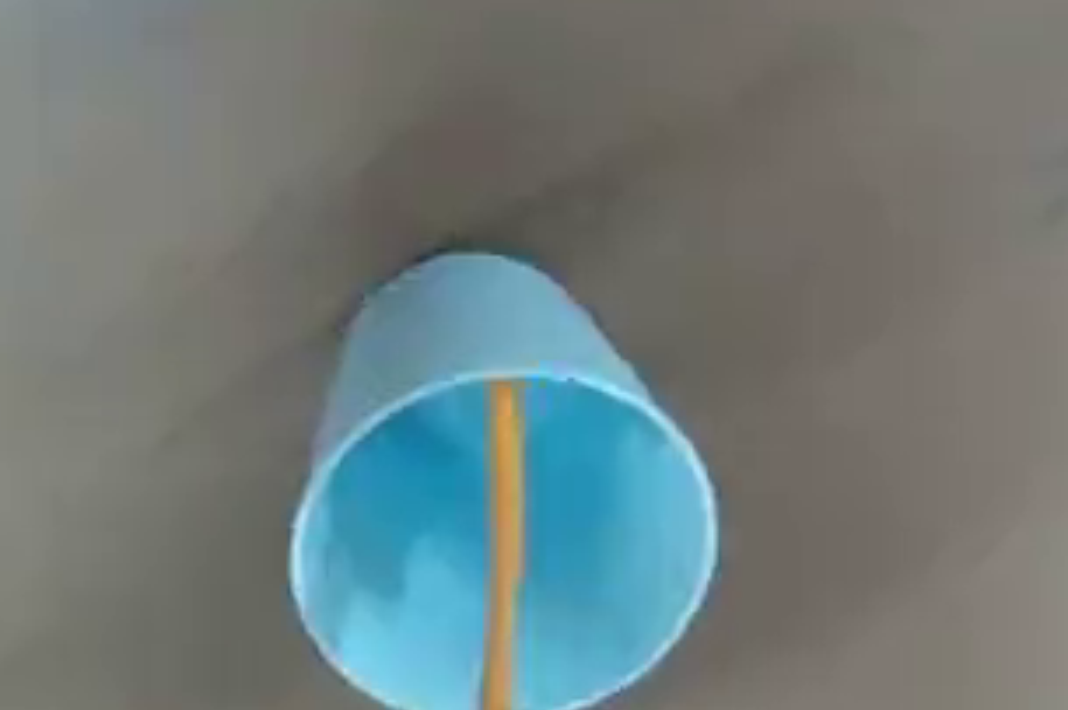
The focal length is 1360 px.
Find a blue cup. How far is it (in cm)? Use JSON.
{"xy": [393, 519], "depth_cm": 29.4}
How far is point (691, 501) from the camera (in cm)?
25.7
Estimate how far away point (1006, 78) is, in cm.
30.5
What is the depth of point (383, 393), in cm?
23.7
